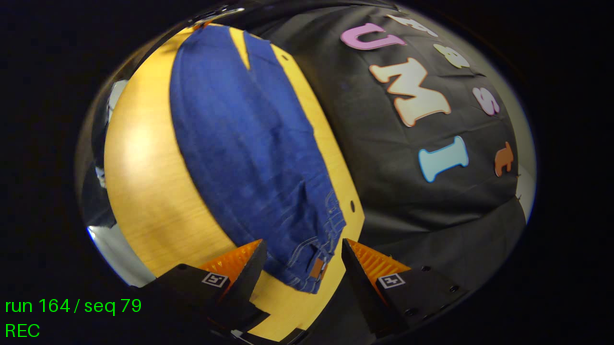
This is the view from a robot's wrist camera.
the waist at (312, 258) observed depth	21.8 centimeters
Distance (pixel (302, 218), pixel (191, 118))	22.2 centimeters
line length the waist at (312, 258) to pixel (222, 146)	23.2 centimeters
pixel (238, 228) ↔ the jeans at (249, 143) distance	13.4 centimeters
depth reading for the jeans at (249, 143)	20.9 centimeters
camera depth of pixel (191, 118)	12.9 centimeters
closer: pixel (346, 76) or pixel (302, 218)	Pixel (302, 218)
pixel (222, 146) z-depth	16.7 centimeters
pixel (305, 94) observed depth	56.9 centimeters
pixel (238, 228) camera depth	15.1 centimeters
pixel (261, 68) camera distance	30.2 centimeters
